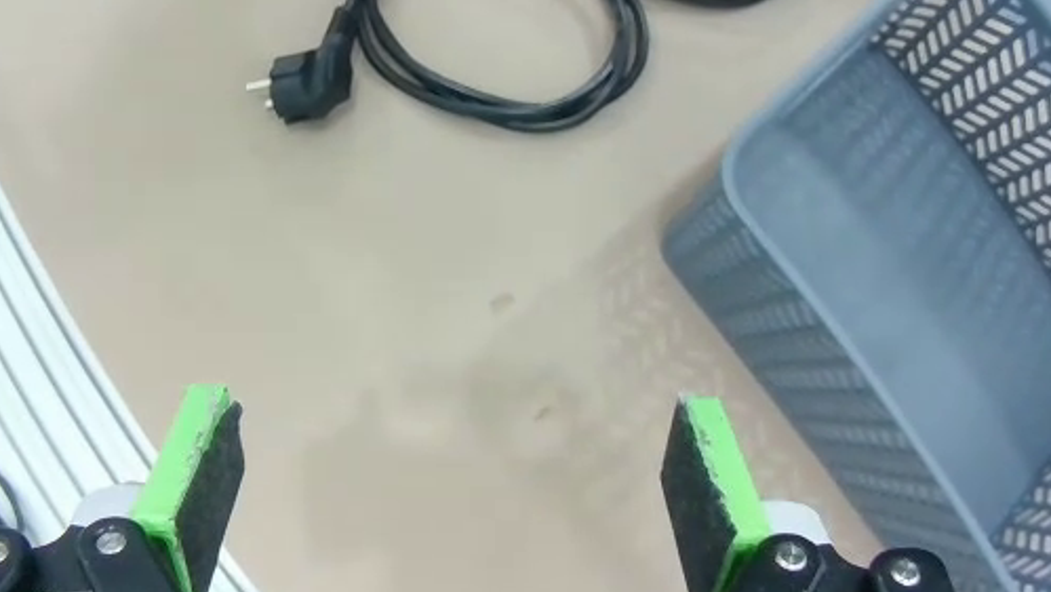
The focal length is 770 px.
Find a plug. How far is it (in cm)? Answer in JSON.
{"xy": [308, 85], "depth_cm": 38.0}
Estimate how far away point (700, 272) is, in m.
0.35
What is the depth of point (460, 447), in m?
0.36
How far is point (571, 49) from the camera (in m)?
0.42
